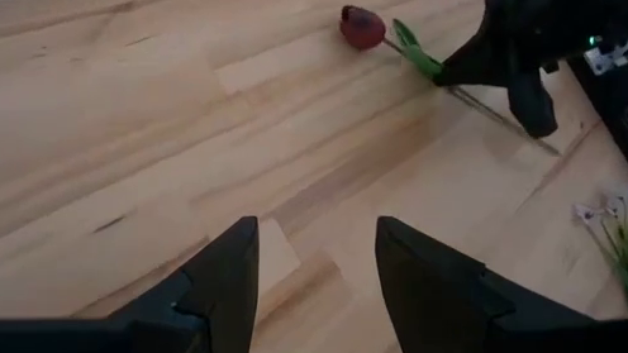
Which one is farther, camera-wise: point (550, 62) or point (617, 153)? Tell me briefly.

That's point (617, 153).

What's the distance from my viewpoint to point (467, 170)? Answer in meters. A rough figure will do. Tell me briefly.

About 0.44 m from the camera.

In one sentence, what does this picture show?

A black robotic gripper holds a dark red tulip by its stem over a pale wooden surface, with some pale flowers at the right edge and the camera's own gripper fingers at the bottom.

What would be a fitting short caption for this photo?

Robot gripper holding a red tulip

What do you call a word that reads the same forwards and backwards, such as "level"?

A palindrome

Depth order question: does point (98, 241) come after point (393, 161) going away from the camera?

nope

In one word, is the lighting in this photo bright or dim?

Dim

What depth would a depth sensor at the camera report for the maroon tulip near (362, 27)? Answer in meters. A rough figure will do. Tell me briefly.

The depth is 0.38 m.

